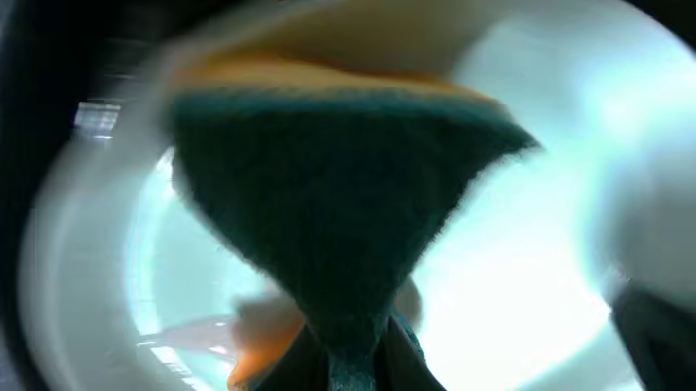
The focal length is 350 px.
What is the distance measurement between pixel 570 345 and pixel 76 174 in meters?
0.183

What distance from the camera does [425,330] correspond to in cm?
13.3

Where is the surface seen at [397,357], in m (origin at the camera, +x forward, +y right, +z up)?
(0.065, 0.009, -0.030)

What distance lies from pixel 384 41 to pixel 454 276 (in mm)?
81

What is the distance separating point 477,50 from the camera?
0.288 ft

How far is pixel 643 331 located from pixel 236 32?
0.505 ft

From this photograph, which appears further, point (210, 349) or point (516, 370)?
point (516, 370)

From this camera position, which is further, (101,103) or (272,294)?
(272,294)

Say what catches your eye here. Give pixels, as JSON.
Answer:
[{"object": "sponge", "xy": [338, 196]}]

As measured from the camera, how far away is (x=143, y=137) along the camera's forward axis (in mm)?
87

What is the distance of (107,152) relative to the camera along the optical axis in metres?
0.087

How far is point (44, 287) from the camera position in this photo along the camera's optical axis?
0.096m

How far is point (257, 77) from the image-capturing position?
8.2cm

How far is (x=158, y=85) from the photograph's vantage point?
0.270 ft

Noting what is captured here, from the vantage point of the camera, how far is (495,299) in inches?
5.14

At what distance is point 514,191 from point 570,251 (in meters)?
0.035

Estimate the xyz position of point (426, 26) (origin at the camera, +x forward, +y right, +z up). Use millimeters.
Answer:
(83, 18, 40)

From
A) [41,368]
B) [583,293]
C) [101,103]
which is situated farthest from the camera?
[583,293]
